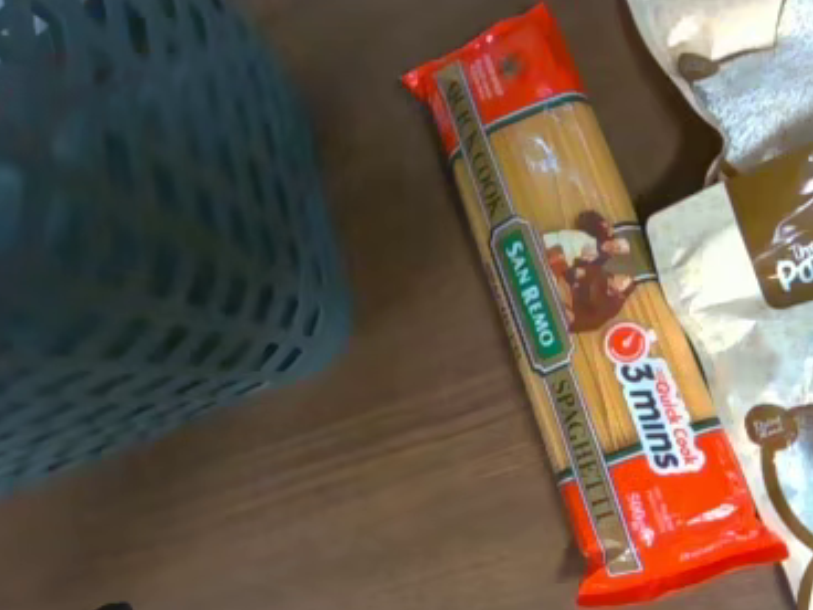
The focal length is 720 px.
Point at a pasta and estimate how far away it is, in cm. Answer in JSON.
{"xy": [668, 527], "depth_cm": 32.4}
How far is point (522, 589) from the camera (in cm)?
37.7
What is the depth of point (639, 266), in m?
0.347
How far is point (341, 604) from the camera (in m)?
0.412
